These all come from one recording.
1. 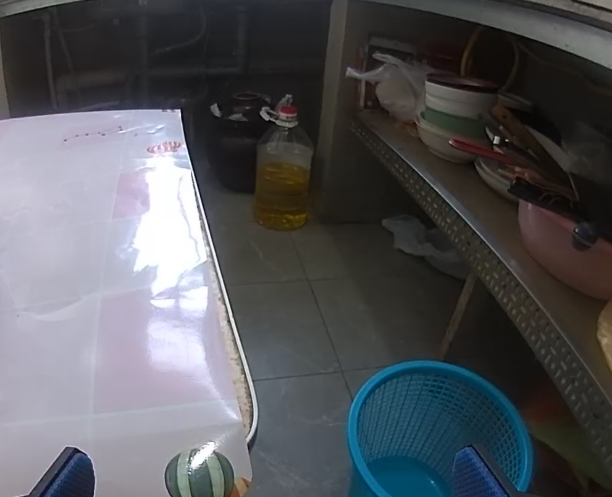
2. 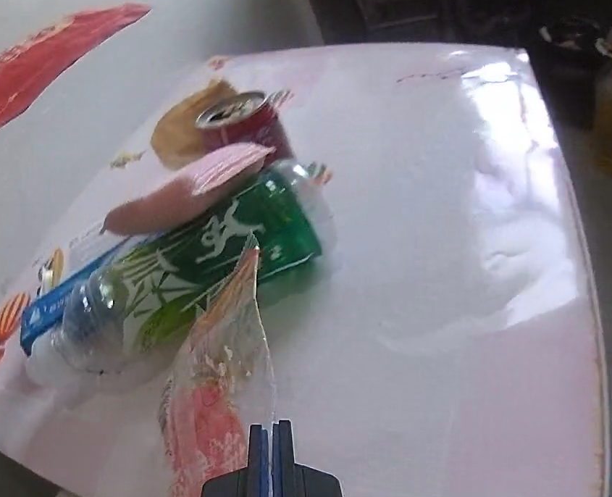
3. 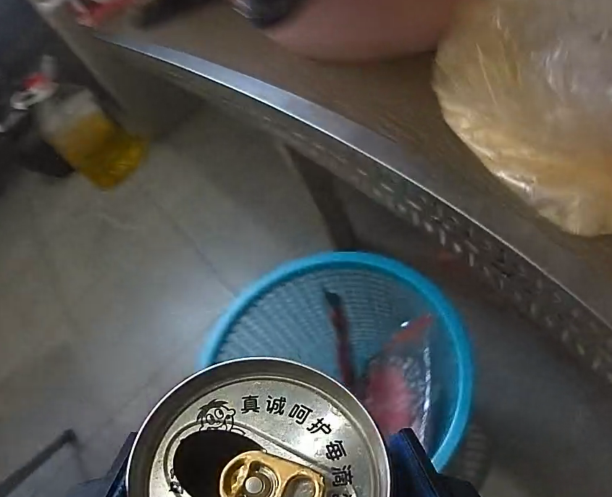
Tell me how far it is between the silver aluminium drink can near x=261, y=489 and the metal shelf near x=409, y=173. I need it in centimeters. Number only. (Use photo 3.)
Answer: 23.1
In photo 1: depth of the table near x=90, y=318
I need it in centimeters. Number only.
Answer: 24.7
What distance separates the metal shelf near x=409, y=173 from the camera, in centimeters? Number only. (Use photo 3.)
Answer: 27.9
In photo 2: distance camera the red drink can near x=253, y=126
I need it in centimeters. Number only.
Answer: 30.9
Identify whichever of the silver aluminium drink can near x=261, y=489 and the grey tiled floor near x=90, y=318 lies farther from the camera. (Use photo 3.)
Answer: grey tiled floor
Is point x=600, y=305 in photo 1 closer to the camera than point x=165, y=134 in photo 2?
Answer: no
